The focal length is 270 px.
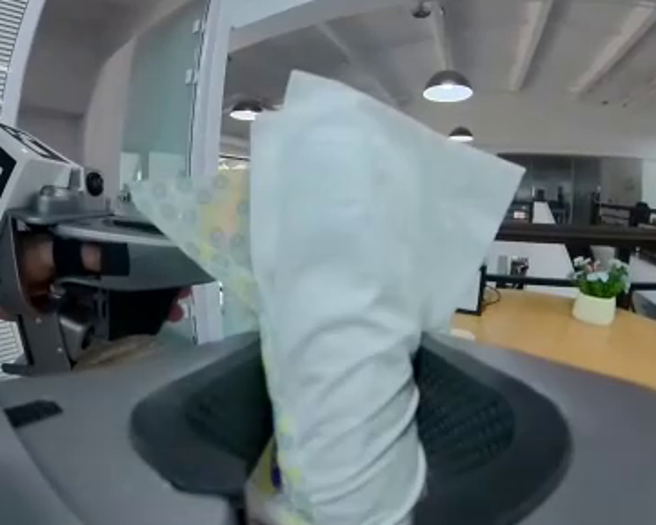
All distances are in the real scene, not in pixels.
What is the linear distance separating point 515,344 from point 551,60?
5.08 m

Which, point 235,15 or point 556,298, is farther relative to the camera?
point 235,15

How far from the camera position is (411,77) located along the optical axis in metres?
4.13

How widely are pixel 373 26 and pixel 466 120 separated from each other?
118.11 inches

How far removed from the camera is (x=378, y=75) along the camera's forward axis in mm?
4136

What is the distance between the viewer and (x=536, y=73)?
326.7 cm

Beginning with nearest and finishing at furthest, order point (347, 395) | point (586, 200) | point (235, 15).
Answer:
point (347, 395) → point (235, 15) → point (586, 200)

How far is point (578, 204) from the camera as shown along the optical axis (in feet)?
13.51

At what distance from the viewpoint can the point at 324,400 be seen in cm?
9.6

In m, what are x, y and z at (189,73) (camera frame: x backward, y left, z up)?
(-1.193, 0.790, 0.996)

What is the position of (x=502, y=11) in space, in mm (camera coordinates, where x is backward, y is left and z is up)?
(-2107, -2198, 3038)

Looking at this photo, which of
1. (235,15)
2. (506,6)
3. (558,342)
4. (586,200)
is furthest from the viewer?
(586,200)

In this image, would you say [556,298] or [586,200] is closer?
[556,298]

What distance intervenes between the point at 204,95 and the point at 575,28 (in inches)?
176.10

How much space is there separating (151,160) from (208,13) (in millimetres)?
922

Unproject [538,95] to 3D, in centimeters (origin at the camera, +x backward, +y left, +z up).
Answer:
(-390.2, -427.3, 317.8)

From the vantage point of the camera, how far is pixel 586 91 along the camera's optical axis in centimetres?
330.5

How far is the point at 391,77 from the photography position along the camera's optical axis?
415.7 centimetres

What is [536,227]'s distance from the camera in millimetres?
829

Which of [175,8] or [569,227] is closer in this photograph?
[569,227]

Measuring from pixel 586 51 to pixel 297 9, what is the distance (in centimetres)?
450.1

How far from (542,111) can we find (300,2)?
5557 millimetres

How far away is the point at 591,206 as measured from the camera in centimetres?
398.0
